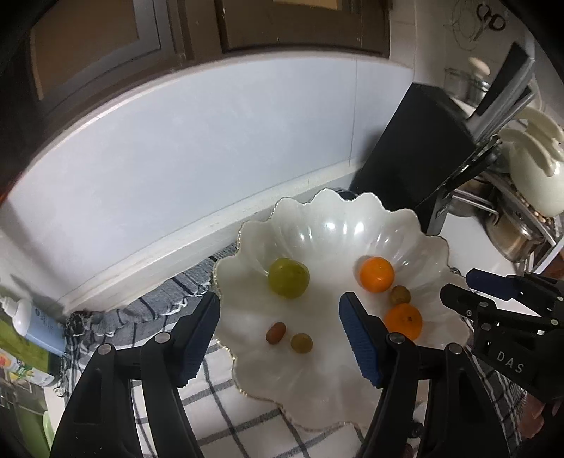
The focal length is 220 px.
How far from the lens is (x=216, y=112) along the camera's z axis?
0.201 meters

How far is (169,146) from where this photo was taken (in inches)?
7.82

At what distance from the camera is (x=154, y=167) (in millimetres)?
203

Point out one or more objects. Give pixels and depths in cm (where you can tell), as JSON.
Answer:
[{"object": "large yellow-green round fruit", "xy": [288, 278], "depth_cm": 23.3}, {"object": "white scalloped glass dish", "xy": [394, 225]}, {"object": "checked grey-and-white cloth", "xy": [225, 415], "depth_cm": 17.4}]

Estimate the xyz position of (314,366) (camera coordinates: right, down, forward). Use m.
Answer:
(0.038, 0.136, 0.202)

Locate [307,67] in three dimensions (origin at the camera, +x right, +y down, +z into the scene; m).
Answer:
(0.036, -0.216, 0.207)

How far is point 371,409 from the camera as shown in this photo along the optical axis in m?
0.140

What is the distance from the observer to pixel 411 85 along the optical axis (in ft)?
0.544

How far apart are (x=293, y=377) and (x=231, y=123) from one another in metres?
0.282

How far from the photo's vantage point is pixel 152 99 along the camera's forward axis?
0.500ft

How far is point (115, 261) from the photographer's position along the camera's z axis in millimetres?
245

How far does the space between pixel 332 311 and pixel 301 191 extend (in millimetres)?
187

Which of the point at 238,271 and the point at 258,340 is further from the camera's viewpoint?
the point at 238,271

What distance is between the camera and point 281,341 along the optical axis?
21.8cm

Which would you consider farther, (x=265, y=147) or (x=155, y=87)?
(x=265, y=147)

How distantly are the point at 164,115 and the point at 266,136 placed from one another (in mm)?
131

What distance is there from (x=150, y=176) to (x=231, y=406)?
27.3cm

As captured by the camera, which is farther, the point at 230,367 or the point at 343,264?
the point at 343,264
